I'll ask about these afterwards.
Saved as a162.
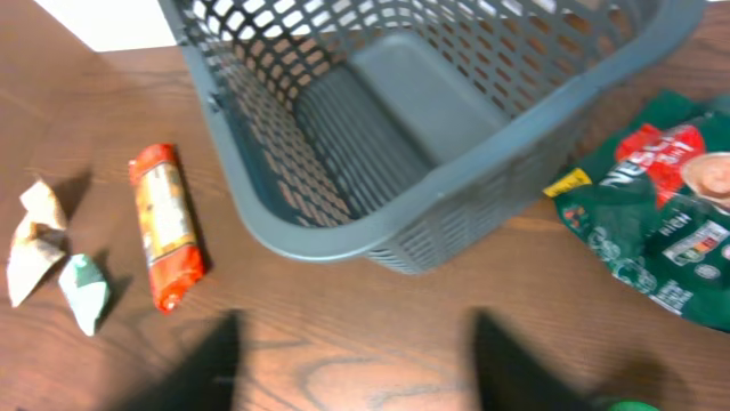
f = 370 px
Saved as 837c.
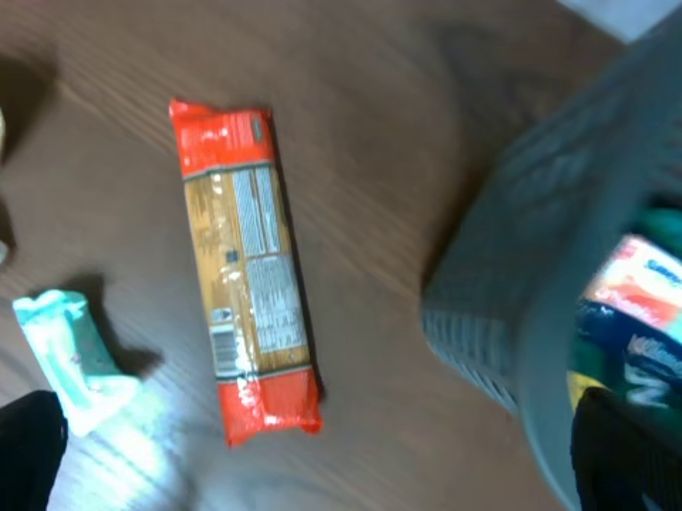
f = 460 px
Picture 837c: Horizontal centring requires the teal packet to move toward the right.
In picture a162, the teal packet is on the right.
